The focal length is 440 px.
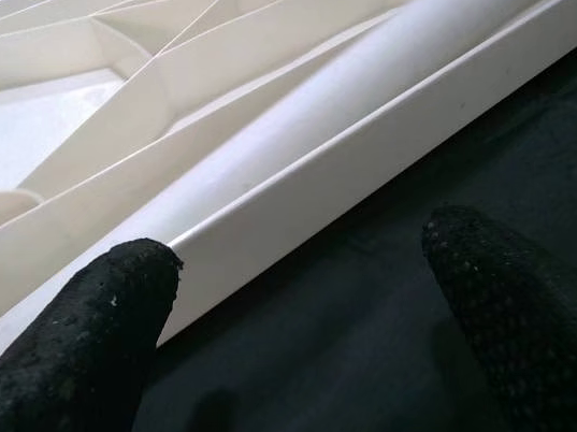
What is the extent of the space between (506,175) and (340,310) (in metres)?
0.085

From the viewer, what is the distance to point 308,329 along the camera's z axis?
139 mm

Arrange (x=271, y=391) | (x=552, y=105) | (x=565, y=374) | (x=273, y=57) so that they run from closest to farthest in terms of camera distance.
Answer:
(x=565, y=374) → (x=271, y=391) → (x=552, y=105) → (x=273, y=57)

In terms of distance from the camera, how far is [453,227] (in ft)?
0.299

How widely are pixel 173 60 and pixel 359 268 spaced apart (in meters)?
0.147

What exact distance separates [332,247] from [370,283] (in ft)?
0.063

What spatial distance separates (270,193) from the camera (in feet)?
0.434

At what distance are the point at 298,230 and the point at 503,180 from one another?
0.269ft

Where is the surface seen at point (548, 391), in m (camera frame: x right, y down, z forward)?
(0.038, 0.025, 0.064)

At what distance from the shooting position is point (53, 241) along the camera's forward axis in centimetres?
14.8

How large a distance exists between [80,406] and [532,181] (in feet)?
0.537

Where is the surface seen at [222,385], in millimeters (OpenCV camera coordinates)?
(-20, 52, 132)

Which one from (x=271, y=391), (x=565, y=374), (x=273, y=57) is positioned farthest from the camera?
(x=273, y=57)

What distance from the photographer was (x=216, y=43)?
232 mm

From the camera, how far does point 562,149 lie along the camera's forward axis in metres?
0.172

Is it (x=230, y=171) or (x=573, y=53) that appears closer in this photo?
(x=230, y=171)

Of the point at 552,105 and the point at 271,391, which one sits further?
the point at 552,105

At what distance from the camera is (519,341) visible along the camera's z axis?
69mm

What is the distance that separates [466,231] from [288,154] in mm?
67

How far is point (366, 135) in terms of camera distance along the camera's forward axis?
14.6 centimetres

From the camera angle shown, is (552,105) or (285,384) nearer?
(285,384)

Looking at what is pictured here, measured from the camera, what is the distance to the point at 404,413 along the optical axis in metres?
0.121

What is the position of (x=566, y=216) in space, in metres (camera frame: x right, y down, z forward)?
(0.096, 0.000, 0.151)
